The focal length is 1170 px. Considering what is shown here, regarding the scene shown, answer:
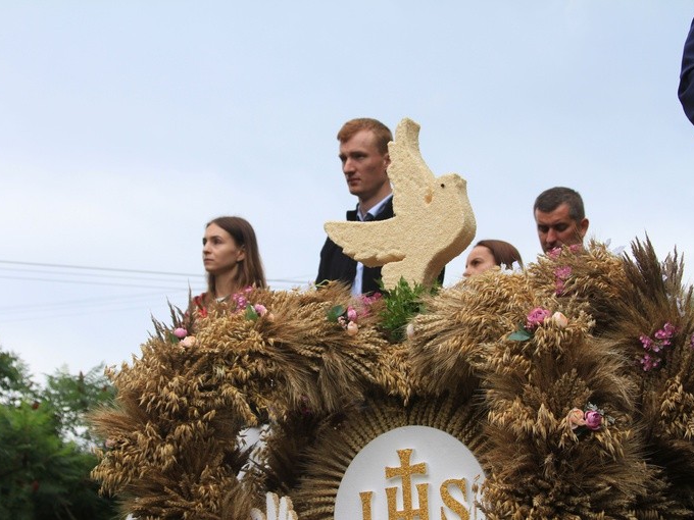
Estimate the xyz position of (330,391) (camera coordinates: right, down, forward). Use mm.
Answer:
(-51, 397, 3539)

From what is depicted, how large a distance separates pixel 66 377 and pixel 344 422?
15.7 feet

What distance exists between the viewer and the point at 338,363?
11.6ft

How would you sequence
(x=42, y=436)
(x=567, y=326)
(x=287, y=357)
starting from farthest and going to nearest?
(x=42, y=436) → (x=287, y=357) → (x=567, y=326)

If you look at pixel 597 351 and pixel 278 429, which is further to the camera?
pixel 278 429

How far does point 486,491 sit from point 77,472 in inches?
186

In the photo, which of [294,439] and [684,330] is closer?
[684,330]

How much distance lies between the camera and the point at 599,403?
2991 mm

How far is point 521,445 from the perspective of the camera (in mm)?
2951

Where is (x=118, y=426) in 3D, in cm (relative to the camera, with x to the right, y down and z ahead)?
(-68, 50, 350)

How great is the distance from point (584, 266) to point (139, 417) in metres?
1.37

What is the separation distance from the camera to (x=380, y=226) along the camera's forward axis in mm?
4012

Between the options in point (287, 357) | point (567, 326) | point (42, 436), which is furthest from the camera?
point (42, 436)

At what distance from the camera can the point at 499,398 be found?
3.04 meters

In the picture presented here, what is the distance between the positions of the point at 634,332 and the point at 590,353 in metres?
0.22

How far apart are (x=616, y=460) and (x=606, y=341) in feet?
1.14

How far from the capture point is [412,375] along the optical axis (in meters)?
3.45

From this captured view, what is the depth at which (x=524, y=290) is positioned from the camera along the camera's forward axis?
10.8 ft

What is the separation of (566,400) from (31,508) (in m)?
4.80

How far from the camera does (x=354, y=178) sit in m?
4.81

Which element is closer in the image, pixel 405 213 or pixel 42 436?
pixel 405 213

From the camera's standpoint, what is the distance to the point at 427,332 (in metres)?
3.36

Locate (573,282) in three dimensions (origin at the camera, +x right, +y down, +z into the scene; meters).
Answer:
(0.63, 0.06, 3.27)
